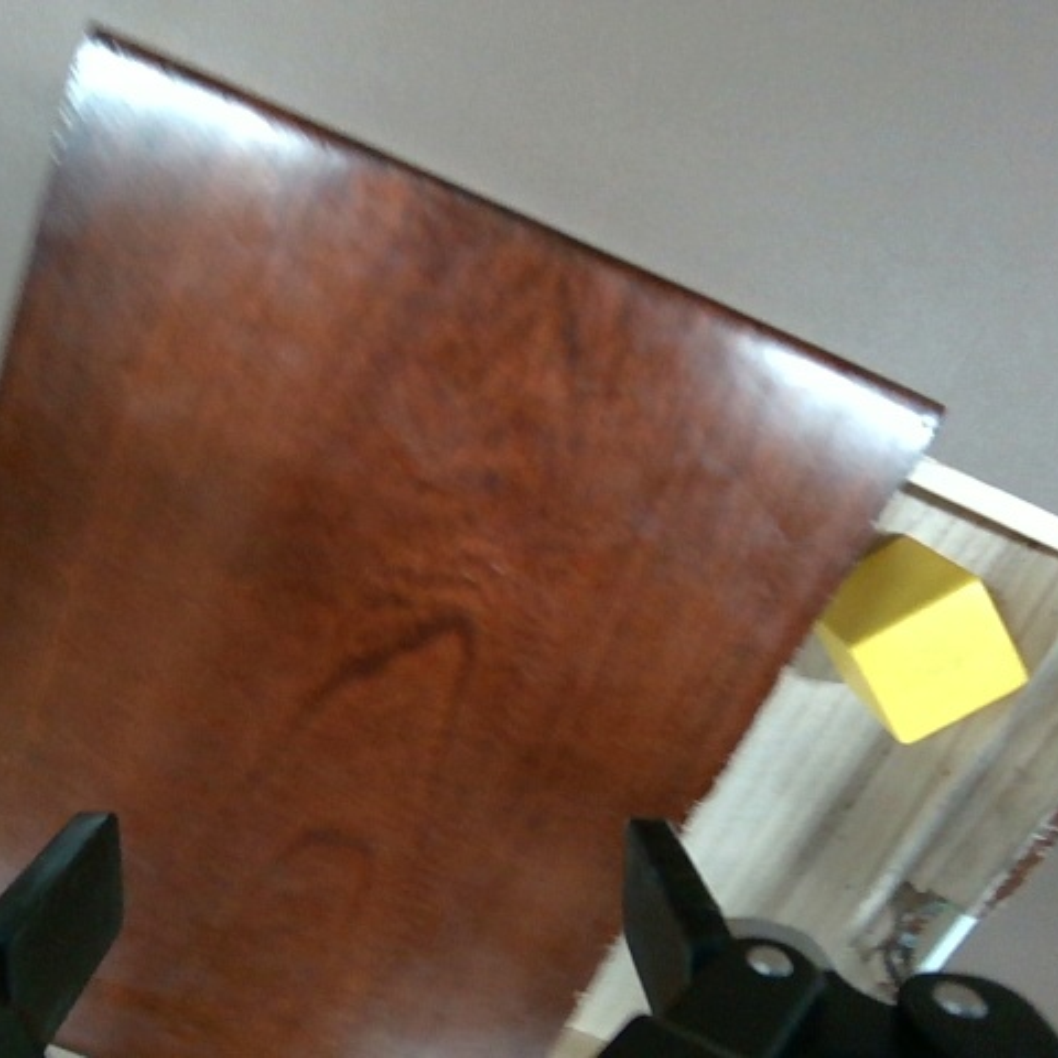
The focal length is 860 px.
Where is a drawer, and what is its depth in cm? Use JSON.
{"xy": [858, 792], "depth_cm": 37.2}
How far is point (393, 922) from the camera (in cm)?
30.1
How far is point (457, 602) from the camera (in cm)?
26.5
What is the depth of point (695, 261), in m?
0.43
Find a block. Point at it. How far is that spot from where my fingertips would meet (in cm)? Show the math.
Where the fingertips would meet: at (372, 861), depth ≈ 16.4 cm
Block: at (922, 638), depth ≈ 29.8 cm
Forward = object depth - fingertip depth = 29.8 - 16.4 = 13.4 cm
Right of the fingertips ≈ 18.5 cm
Down from the fingertips ≈ -2.7 cm
Straight-line distance = √(forward² + right² + down²) = √(13.4² + 18.5² + (-2.7)²) = 23.0 cm
